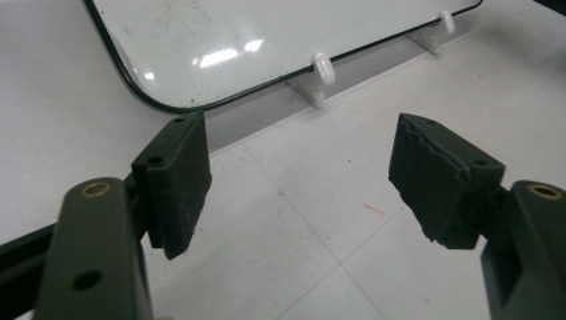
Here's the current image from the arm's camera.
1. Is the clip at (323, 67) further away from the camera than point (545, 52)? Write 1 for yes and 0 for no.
0
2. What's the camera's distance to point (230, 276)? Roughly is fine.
0.14m
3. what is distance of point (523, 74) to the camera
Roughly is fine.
0.32m
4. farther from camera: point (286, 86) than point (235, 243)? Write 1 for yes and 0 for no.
1
